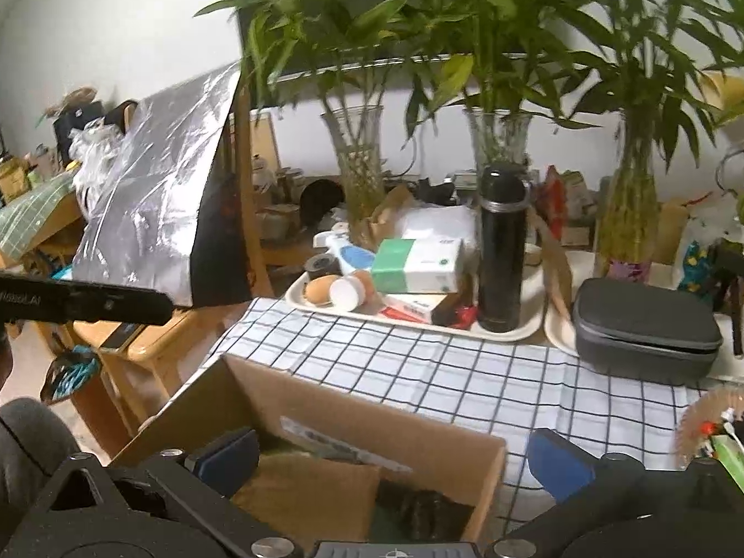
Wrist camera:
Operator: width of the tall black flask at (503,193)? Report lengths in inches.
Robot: Roughly 2.3 inches.
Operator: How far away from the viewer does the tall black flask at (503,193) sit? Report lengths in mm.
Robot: Approximately 474 millimetres.
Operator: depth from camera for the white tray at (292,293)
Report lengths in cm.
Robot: 72.1 centimetres or so.
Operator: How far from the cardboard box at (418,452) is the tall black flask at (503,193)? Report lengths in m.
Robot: approx 0.335 metres
